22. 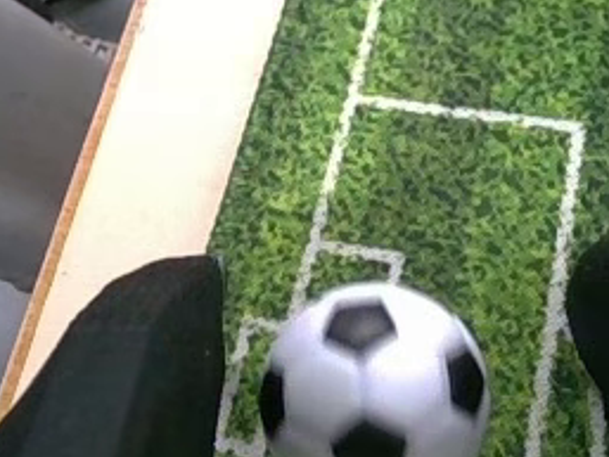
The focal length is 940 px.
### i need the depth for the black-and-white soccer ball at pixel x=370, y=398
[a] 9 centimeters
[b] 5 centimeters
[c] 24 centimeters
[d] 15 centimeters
[a]

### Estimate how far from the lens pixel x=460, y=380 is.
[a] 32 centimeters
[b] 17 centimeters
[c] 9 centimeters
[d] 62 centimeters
[c]

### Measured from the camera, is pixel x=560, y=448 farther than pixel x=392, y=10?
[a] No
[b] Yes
[a]

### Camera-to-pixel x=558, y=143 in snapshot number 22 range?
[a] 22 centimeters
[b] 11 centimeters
[b]

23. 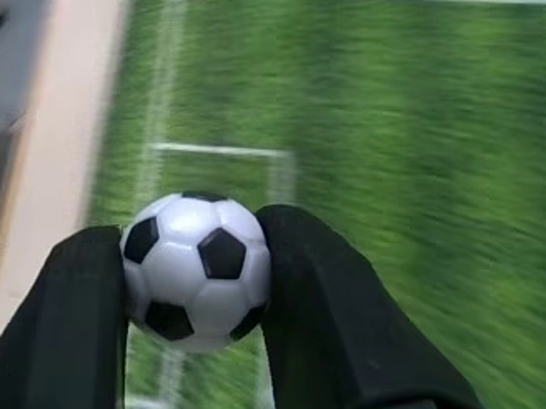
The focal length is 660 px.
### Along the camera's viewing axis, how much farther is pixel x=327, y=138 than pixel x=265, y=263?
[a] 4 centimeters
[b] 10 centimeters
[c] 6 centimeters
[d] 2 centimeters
[c]

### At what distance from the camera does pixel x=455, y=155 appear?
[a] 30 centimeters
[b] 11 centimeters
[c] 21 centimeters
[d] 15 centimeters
[d]

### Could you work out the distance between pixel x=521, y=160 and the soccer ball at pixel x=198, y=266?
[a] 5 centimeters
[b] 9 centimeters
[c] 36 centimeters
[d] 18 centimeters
[b]

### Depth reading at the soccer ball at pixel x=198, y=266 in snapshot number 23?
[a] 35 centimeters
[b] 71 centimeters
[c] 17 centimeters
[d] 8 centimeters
[d]

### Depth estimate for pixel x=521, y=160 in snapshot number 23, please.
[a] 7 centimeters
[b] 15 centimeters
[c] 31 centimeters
[b]

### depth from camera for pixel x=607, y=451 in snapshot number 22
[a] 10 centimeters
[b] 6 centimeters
[a]

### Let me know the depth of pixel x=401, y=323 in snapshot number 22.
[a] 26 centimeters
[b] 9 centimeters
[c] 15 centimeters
[b]

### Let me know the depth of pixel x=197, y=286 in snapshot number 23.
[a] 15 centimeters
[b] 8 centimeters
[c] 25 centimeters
[b]

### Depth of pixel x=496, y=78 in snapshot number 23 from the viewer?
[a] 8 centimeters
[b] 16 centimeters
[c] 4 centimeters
[b]

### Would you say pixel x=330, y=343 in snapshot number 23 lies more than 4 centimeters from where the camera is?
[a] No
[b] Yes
[b]

